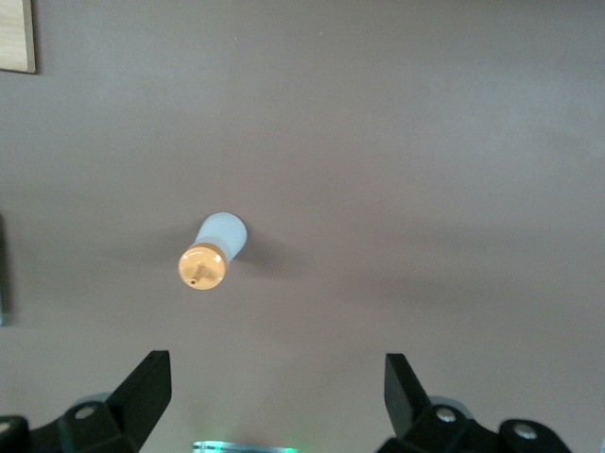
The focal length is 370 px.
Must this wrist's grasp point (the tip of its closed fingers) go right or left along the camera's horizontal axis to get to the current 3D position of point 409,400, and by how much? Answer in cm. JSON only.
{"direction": "right", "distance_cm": 4.4}

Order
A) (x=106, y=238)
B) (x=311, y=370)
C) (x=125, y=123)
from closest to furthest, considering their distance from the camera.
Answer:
(x=125, y=123) → (x=106, y=238) → (x=311, y=370)

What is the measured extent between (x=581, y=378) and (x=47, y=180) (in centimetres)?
95.8

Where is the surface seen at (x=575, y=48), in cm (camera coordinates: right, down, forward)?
(38.4, -25.6, 51.6)

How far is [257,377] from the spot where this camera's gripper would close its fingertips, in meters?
0.524

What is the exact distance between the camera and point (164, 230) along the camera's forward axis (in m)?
0.575

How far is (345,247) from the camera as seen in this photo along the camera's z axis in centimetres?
58.4

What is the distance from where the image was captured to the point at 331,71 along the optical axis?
1.706ft

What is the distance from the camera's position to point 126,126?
53.7 centimetres

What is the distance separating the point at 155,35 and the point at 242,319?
449 mm

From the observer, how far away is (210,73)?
1.702 feet

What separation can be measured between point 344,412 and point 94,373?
0.451 m

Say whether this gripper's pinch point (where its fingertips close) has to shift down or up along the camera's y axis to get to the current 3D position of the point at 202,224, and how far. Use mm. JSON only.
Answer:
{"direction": "up", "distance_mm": 66}

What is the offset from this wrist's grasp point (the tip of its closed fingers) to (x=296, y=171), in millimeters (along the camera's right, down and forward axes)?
(-2, -146, 390)

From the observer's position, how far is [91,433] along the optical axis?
0.097 m

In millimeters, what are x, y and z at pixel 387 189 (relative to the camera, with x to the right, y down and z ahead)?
(126, -60, 562)

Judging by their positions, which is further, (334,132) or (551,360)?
(551,360)

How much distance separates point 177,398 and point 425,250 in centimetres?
50.6

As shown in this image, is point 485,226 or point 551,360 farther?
point 551,360

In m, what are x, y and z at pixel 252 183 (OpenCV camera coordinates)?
(-0.079, -0.068, 0.558)

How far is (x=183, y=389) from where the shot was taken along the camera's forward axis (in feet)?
2.121

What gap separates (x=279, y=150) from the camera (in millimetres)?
546

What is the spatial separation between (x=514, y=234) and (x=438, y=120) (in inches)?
8.81

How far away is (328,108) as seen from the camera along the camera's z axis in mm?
532

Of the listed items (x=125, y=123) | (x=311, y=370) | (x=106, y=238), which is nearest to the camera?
(x=125, y=123)

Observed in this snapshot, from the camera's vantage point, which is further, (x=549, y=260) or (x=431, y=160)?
(x=549, y=260)

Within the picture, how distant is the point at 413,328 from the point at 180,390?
1.392 ft
